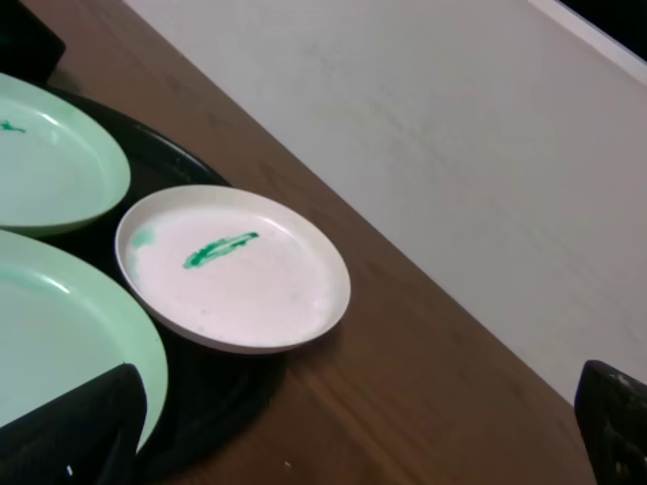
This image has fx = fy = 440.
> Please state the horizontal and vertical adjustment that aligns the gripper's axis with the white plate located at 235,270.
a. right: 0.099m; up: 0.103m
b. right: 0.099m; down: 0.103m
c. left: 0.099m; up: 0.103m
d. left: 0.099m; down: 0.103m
d
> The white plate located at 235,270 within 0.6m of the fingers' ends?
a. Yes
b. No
a
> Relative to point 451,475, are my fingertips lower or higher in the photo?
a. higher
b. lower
a
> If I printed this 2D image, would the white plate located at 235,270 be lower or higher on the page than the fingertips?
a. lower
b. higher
b
